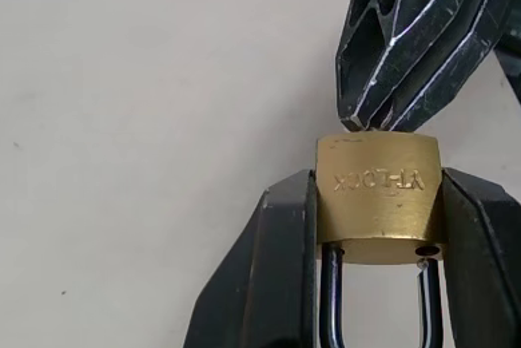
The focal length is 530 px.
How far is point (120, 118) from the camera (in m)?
0.30
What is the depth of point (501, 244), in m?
0.07
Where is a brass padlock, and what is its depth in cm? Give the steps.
Position in the image: (377, 178)
Edges: (378, 131), (382, 262)
Size in the image = sqrt((382 - 378)**2 + (262 - 131)**2) = 131 px
Physical size ~ 2.5 cm
Distance = focal length * physical size / size in the image = 530 * 2.5 / 131 = 10.1 cm
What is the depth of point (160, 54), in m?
0.34
